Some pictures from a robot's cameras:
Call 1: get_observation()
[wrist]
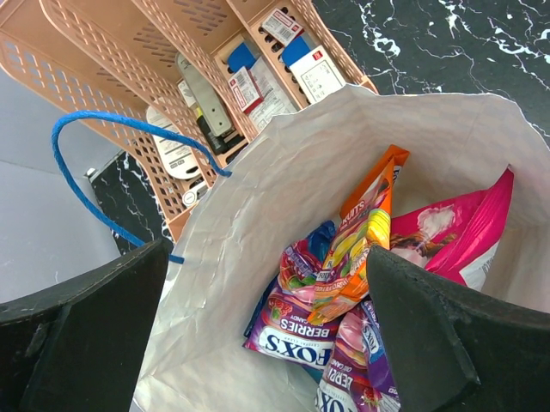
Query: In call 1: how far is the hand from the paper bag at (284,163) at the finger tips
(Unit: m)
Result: Roughly 0.142 m.
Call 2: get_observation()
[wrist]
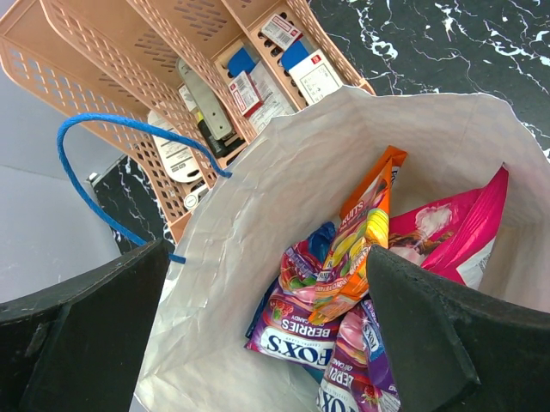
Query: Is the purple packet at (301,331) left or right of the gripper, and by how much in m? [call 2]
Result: 0.036 m to the right to line up with the purple packet at (301,331).
